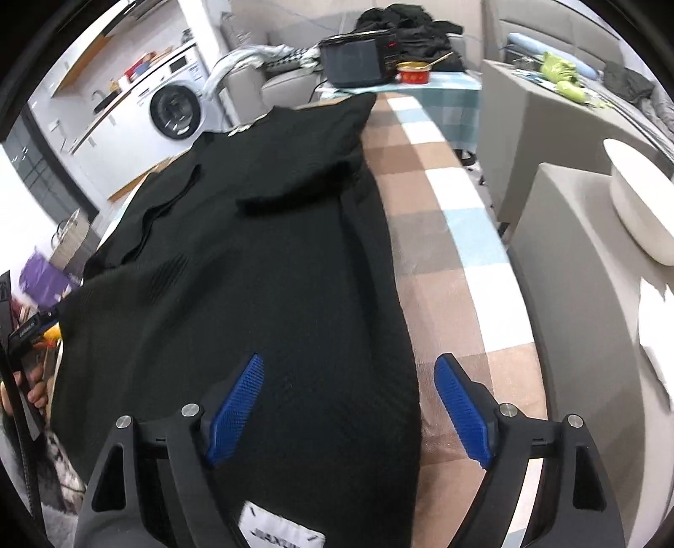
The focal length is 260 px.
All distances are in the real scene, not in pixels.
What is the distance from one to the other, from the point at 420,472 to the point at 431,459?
1.2 cm

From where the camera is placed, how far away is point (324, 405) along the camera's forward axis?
156mm

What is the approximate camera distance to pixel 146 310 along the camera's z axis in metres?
0.23

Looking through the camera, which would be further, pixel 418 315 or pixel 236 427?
pixel 418 315

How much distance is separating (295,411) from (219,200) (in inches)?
11.29

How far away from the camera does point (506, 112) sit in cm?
44.1

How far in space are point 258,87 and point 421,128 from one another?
157.4 centimetres

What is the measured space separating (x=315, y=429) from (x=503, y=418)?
12.0 centimetres

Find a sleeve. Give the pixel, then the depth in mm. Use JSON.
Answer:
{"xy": [295, 190], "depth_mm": 255}

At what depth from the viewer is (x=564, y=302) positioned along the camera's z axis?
16.9cm

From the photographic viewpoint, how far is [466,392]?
0.265ft

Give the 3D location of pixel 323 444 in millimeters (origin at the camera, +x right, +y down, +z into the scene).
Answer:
(-15, 97, 141)

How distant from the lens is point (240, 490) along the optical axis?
128 millimetres

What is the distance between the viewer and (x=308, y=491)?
0.408 ft

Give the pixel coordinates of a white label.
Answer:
[275, 529]

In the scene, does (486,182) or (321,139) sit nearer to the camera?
(321,139)

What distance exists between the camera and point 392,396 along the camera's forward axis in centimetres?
14.9

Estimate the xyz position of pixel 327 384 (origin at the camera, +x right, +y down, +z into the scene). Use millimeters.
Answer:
(-13, 61, 163)

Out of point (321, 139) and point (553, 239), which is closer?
point (553, 239)
